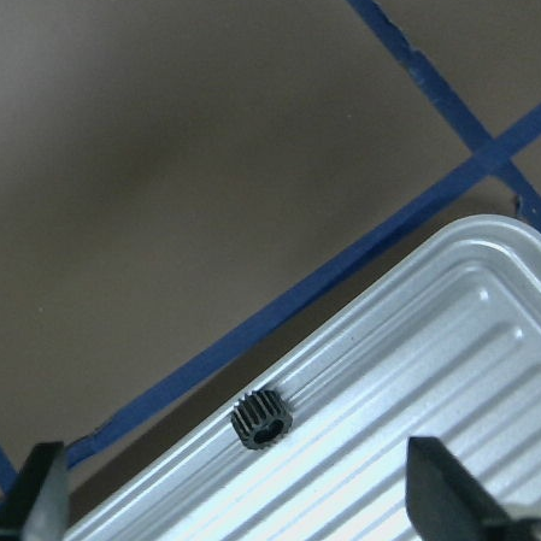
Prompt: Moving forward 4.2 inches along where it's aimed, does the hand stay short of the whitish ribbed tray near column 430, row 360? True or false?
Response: false

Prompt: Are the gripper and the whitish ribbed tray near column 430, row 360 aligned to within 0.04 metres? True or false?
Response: false

